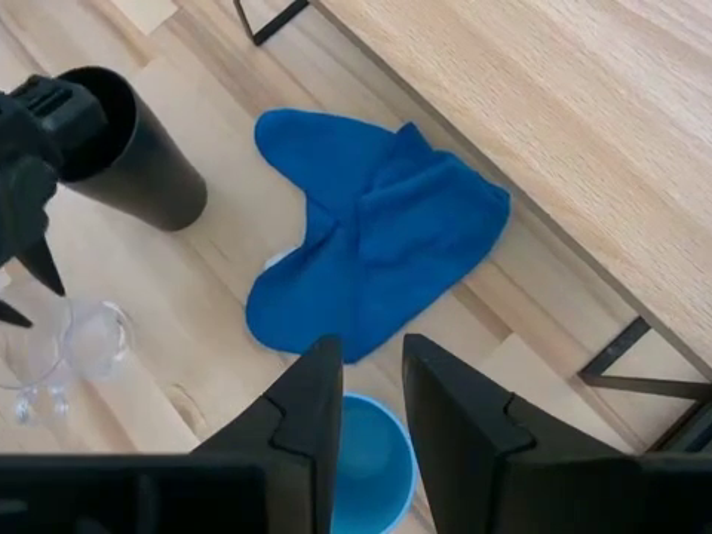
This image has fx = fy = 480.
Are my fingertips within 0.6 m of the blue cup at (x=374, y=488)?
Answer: yes
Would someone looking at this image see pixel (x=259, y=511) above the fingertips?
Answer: no
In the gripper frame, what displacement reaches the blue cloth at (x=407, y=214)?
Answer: 0.044 m right, 0.032 m down and 0.258 m forward
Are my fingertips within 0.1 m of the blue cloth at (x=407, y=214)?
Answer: no
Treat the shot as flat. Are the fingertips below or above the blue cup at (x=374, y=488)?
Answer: above
